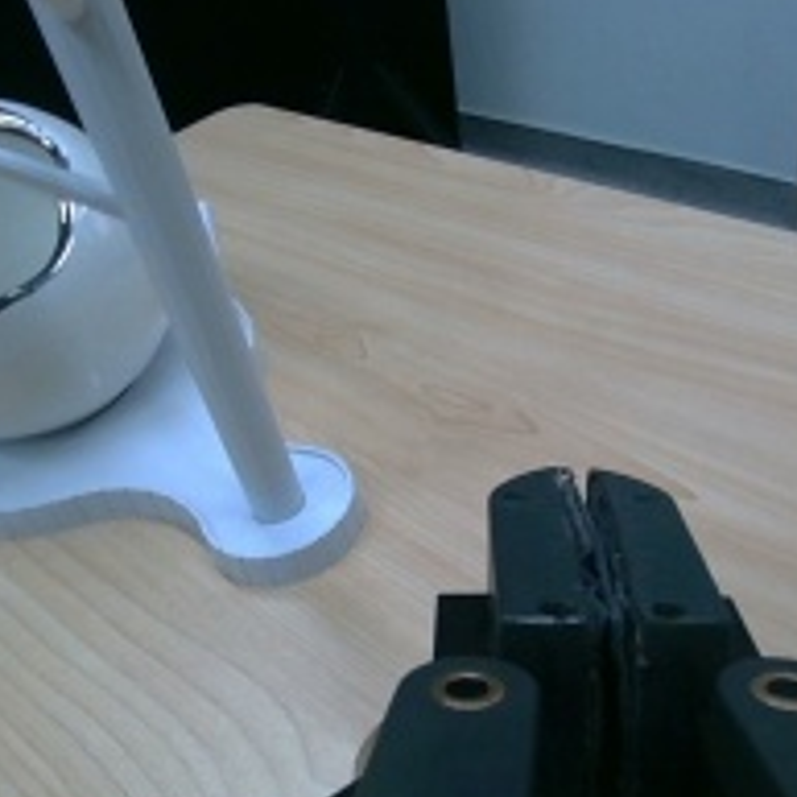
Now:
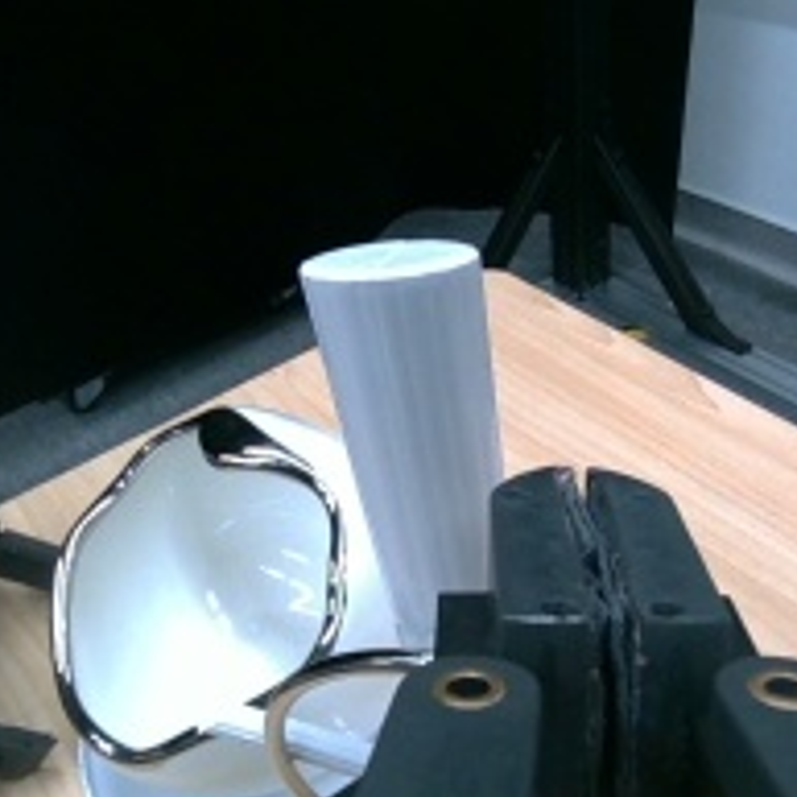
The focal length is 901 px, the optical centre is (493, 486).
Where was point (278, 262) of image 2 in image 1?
hidden
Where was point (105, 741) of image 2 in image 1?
out of view
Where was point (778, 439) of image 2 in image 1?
[494, 170]
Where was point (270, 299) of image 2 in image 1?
hidden
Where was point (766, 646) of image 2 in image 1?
[481, 292]
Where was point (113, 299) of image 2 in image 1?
out of view
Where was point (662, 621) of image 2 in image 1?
on the gripper
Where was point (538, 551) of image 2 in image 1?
on the gripper
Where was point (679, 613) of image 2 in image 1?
on the gripper
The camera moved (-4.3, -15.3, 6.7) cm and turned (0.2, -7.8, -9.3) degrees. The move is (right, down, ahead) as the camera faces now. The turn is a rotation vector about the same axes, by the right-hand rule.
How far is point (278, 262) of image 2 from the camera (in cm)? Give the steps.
Match in image 1: hidden, so can't triangulate
Depth ≈ 166.9 cm
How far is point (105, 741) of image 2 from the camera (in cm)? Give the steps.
Match in image 1: out of view, so can't triangulate
Depth ≈ 28.4 cm
